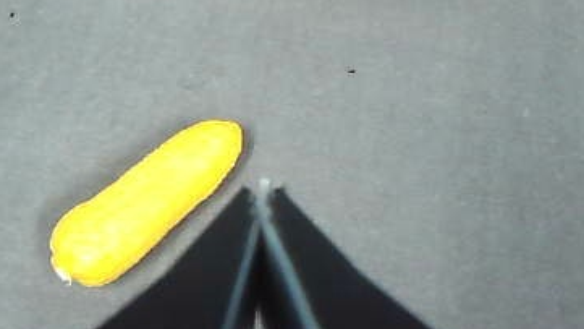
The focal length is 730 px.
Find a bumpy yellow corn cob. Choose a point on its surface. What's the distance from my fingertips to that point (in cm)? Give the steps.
Where the fingertips would meet: pixel (266, 203), depth ≈ 13.4 cm
Bumpy yellow corn cob: pixel (104, 234), depth ≈ 39.6 cm
Ahead = object depth - fingertip depth = 39.6 - 13.4 = 26.2 cm
Right of the fingertips ≈ -8.8 cm
Down from the fingertips ≈ 6.7 cm
Straight-line distance = sqrt(ahead^2 + right^2 + down^2) = sqrt(26.2^2 + (-8.8)^2 + 6.7^2) = 28.4 cm
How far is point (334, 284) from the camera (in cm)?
9.3
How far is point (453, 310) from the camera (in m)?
0.425
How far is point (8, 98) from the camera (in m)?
0.488
